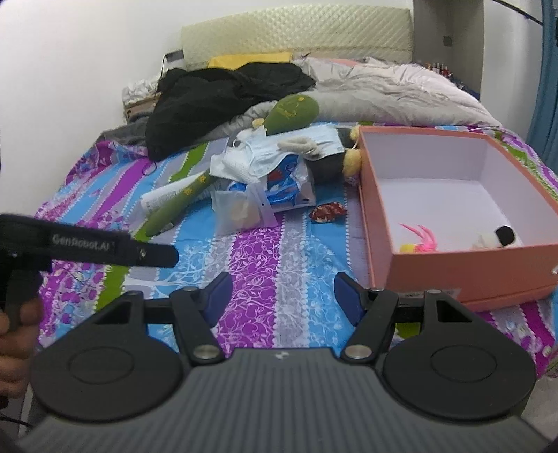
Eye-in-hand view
1. The green plush at [279, 116] — depth?
Roughly 504 millimetres
2. Given the orange box at [463, 267] and the small panda toy at [498, 237], return the one closer to the camera.
The orange box
3. Along the optical axis, what's the offset from the surface at [302, 276] to the surface at [307, 120]?
Roughly 155 millimetres
4. The surface at [319, 312] or the surface at [96, 38]: which one is farther away from the camera?
The surface at [96, 38]
5. how far away is the surface at [378, 231] from the camera in this shot
Roughly 280 millimetres
6. Please identify which of the surface at [204, 192] and the surface at [472, 78] is nearest the camera.
The surface at [204, 192]
